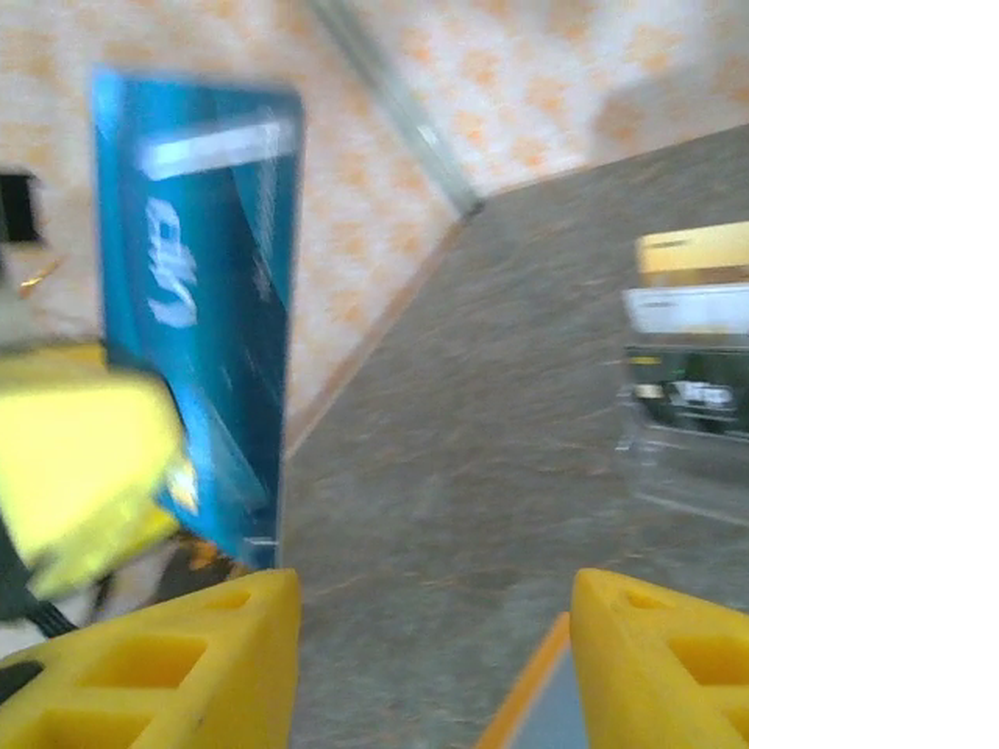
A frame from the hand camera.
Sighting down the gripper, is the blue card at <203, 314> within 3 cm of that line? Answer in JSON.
{"answer": false}
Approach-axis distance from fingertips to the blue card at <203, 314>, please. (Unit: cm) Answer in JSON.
{"answer_cm": 3.1}
